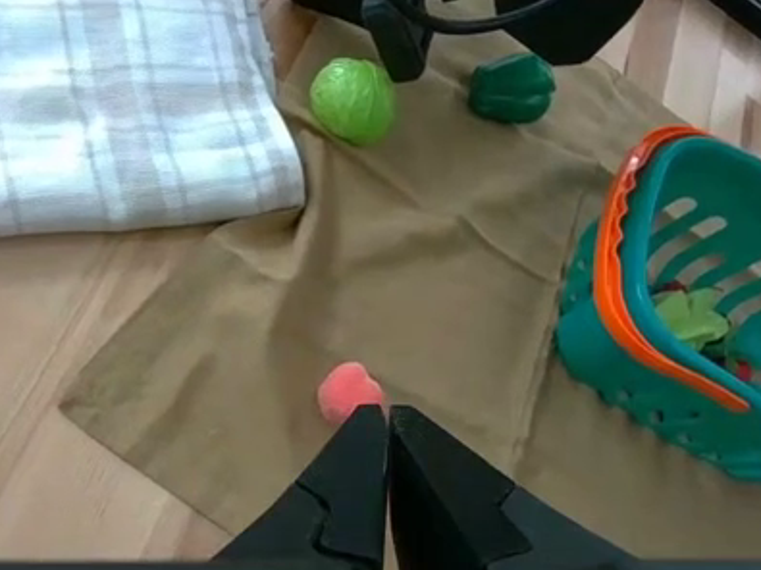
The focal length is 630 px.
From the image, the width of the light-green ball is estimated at 2 in.
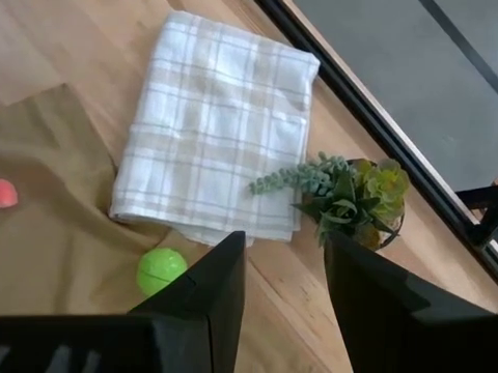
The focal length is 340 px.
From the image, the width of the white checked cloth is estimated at 8 in.
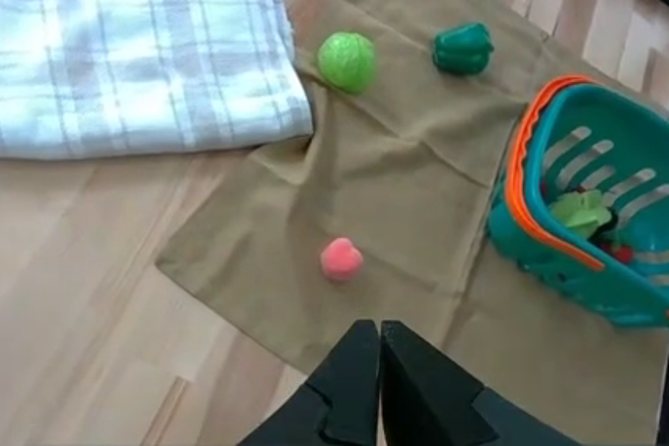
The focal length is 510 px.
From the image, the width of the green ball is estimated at 2 in.
